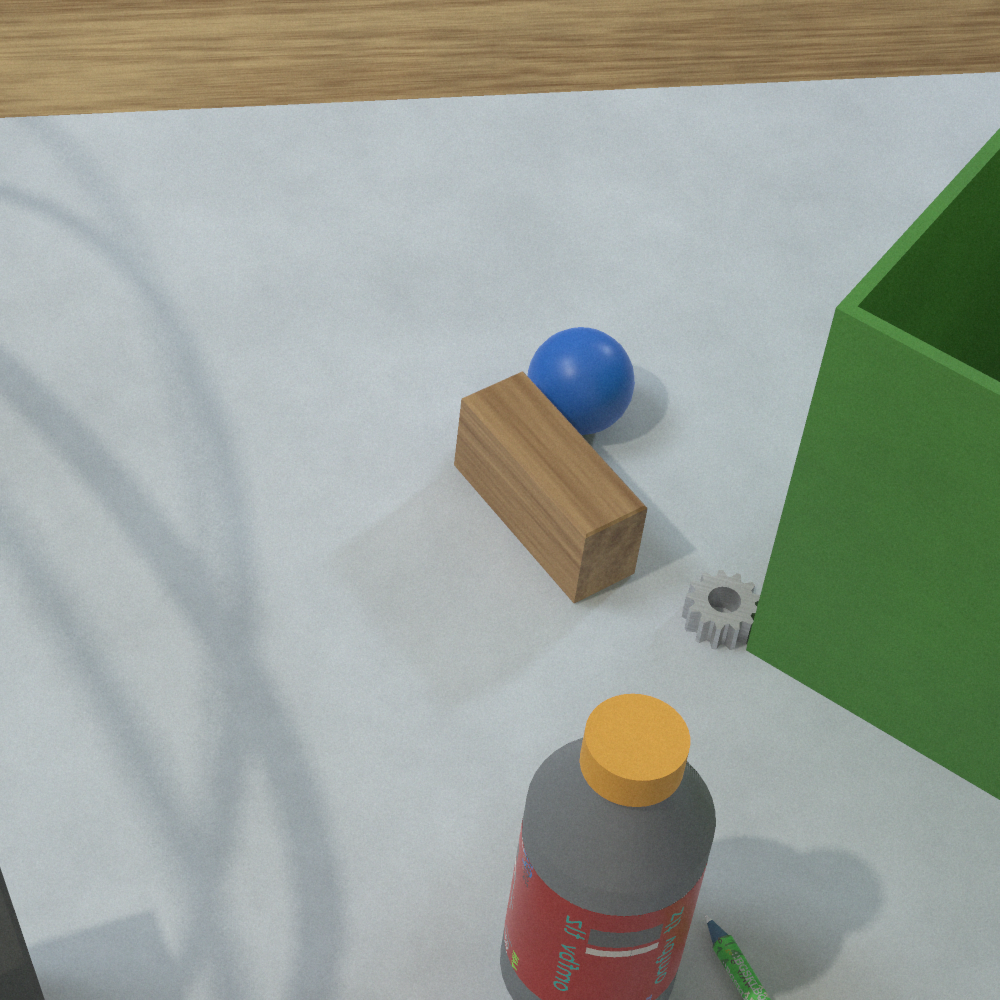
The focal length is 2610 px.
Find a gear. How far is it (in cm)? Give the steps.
Position in the image: (715, 620)
Edge pixels: (685, 600), (753, 618)
Apparent size = √((753 - 685)² + (618 - 600)²) = 70 px
Real size ≈ 2.4 cm
Depth = focal length · real size / apparent size = 2610 · 2.4 / 70 = 89.5 cm
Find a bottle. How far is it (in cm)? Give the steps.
Position in the image: (609, 860)
Edge pixels: (519, 837), (705, 868)
Apparent size = √((705 - 519)² + (868 - 837)²) = 189 px
Real size ≈ 5.5 cm
Depth = focal length · real size / apparent size = 2610 · 5.5 / 189 = 76.0 cm
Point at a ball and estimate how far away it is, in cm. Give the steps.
Position in the image: (584, 377)
Edge pixels: (552, 336), (622, 413)
Apparent size = √((622 - 552)² + (413 - 336)²) = 104 px
Real size ≈ 3.8 cm
Depth = focal length · real size / apparent size = 2610 · 3.8 / 104 = 95.4 cm
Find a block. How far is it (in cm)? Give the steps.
Position in the image: (549, 486)
Edge pixels: (470, 394), (627, 575)
Apparent size = √((627 - 470)² + (575 - 394)²) = 240 px
Real size ≈ 8.5 cm
Depth = focal length · real size / apparent size = 2610 · 8.5 / 240 = 92.4 cm
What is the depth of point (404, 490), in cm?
95.1
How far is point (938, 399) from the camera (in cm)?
78.6
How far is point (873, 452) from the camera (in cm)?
81.7
